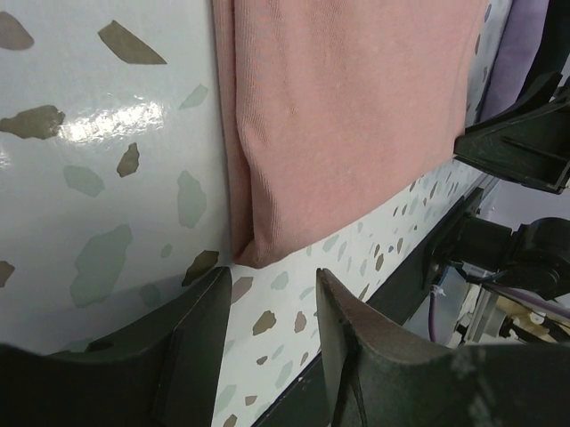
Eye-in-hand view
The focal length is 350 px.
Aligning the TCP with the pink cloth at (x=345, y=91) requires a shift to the right.
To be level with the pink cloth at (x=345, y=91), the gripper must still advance 62 mm.
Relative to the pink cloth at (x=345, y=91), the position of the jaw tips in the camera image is lower.
